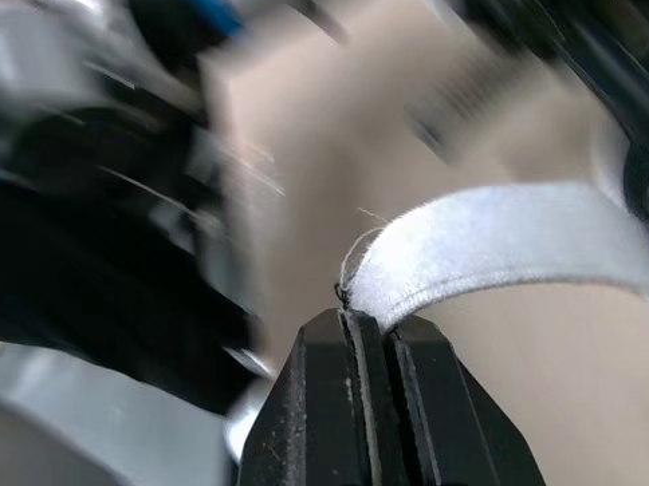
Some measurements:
How far is the white strap near (x=492, y=238) from me, looking through this camera? [inches] Round it. Digits only.
=> 3
Who's farther from the camera here, point (x=317, y=208) or point (x=393, y=320)?
=> point (x=317, y=208)
how far between the white strap near (x=492, y=238) and point (x=409, y=366)
[inches] Round it. Digits only.
=> 1
